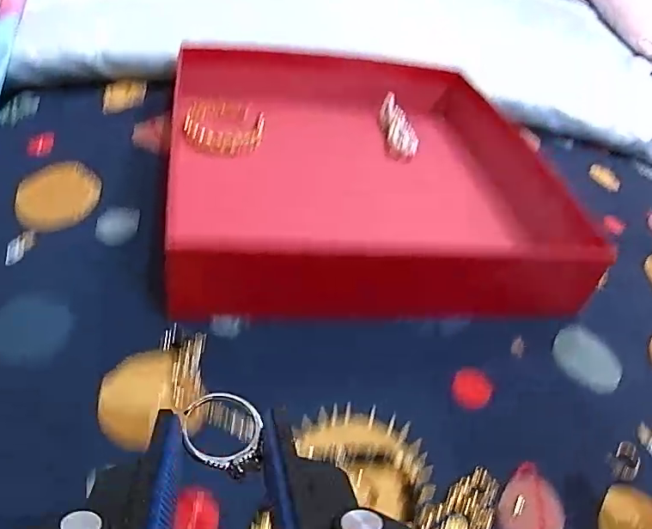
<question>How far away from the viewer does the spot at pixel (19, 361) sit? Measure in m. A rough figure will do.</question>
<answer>0.20</answer>
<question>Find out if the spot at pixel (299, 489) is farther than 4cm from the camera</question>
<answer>yes</answer>
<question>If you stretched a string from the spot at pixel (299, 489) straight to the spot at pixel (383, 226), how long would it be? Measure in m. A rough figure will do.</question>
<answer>0.25</answer>
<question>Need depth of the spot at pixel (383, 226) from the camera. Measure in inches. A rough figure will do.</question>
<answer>13</answer>
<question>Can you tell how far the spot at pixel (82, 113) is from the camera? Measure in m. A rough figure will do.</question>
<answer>0.37</answer>
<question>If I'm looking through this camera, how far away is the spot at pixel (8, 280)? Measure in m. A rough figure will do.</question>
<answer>0.24</answer>
